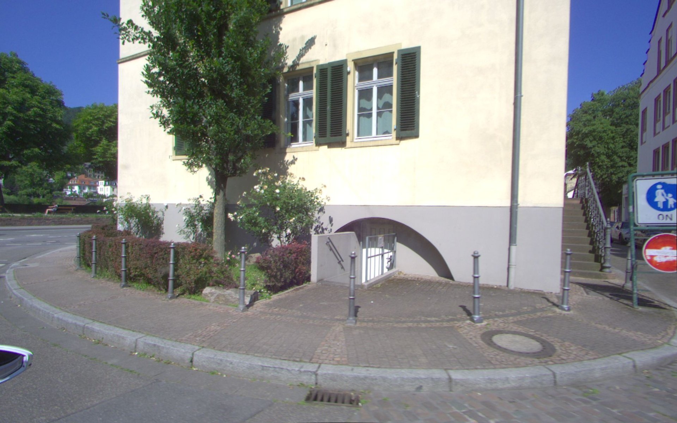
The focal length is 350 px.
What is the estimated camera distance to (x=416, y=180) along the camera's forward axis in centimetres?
743

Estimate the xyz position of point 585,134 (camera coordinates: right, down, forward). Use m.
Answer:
(31.61, -10.24, 44.36)

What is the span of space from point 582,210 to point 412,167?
621 centimetres

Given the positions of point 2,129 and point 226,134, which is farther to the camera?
point 2,129

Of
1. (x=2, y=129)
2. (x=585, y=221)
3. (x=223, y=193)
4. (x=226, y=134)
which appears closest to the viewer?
(x=226, y=134)

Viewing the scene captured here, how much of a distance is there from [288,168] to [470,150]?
4397 mm

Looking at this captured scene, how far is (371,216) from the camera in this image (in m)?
7.92

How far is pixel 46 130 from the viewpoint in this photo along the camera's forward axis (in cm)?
3350

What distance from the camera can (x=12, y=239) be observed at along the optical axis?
58.2ft

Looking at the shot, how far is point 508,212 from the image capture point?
662 centimetres

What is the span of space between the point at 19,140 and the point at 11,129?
11.0 ft

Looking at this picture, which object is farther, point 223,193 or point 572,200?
point 572,200

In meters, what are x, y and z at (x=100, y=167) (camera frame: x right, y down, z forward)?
(-29.91, -6.01, 43.43)

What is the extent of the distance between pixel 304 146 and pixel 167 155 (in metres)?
5.17

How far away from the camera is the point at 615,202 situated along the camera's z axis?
168 ft

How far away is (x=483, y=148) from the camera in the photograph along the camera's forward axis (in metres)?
6.81

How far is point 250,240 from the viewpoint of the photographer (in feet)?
31.4

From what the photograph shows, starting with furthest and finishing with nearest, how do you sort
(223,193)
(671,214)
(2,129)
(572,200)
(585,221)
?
(2,129), (572,200), (585,221), (223,193), (671,214)

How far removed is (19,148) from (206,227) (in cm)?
3548

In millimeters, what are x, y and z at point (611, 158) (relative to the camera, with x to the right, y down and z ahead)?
(34430, -7195, 43637)

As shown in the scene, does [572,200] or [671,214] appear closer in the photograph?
[671,214]

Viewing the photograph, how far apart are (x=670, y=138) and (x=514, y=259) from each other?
26214 millimetres

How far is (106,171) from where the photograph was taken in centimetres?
4467
